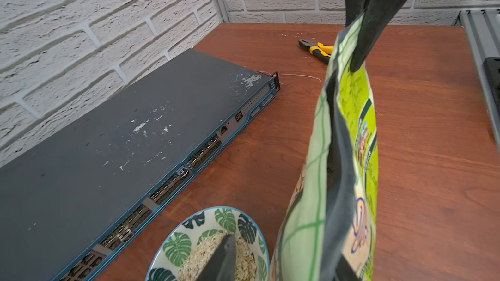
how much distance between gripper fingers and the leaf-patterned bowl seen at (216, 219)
18 cm
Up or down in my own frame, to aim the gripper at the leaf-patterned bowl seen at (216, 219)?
down
